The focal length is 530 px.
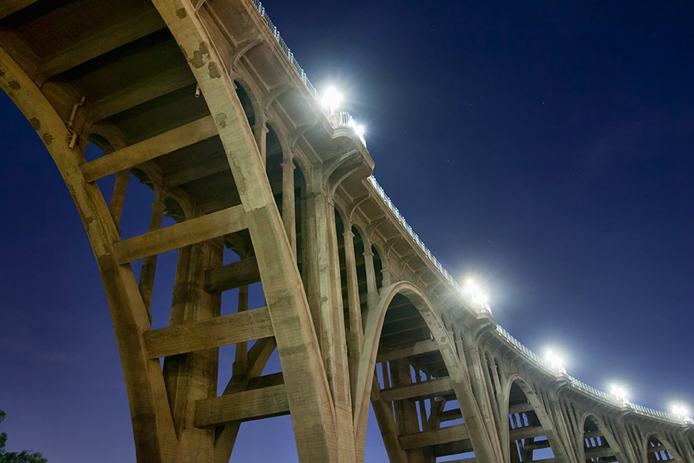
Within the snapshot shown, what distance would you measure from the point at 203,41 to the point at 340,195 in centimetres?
938

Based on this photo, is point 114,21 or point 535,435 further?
point 535,435

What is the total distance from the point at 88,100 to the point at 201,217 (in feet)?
19.2

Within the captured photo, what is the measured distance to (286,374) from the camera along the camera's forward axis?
13.3 metres

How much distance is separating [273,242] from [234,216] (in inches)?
52.6

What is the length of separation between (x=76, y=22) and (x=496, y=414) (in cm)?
2978

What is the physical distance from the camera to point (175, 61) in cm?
1501

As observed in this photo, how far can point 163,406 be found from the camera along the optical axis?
15.1 metres

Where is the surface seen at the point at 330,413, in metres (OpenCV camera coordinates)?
(-0.42, 4.59, 13.62)

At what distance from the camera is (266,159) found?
18954 mm

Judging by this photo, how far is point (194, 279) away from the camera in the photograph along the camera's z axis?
1785cm

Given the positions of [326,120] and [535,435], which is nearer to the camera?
[326,120]

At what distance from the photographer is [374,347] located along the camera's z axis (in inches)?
719

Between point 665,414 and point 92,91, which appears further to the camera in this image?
point 665,414

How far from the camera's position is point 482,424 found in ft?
95.4

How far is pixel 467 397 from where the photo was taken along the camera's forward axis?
28904mm

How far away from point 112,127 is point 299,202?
7156 mm

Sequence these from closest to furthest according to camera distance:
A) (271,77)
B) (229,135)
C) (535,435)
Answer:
(229,135), (271,77), (535,435)

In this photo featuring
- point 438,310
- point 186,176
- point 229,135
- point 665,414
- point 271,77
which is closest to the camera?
point 229,135

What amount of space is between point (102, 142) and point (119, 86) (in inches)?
88.1

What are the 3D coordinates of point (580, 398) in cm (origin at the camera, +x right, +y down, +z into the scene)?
(2421, 1734, 5643)

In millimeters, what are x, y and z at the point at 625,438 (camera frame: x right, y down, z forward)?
(33569, 24942, 65729)

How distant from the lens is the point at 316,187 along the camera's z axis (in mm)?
17898
